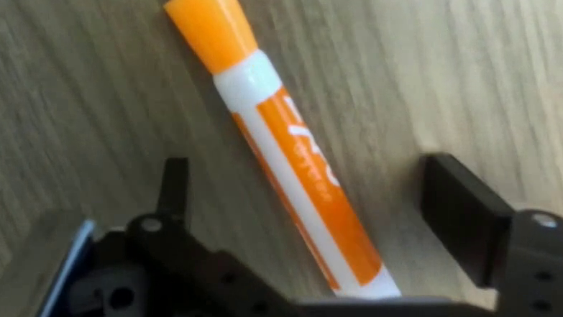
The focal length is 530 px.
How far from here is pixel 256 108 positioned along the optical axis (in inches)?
6.08

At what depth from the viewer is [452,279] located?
188 mm

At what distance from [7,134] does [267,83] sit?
8.8 cm

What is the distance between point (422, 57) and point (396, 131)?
2.4 centimetres

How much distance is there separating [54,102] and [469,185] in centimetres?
12.6

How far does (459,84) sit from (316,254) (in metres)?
0.068

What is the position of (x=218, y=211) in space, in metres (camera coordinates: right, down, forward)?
(-0.022, 0.018, 0.178)

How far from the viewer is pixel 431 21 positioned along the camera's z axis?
0.157 meters

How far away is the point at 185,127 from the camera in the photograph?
0.167 m

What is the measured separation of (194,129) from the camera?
0.549 feet

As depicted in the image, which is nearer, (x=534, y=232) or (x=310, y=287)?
(x=534, y=232)

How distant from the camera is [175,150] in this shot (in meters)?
0.170

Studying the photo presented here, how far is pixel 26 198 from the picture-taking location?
173 millimetres

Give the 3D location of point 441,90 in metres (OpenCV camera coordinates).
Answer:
(0.047, -0.021, 0.165)

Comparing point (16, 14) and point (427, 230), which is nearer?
point (16, 14)

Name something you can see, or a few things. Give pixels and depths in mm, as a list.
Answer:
- marker (290,157): 159 mm

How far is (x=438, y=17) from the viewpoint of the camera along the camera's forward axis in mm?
157
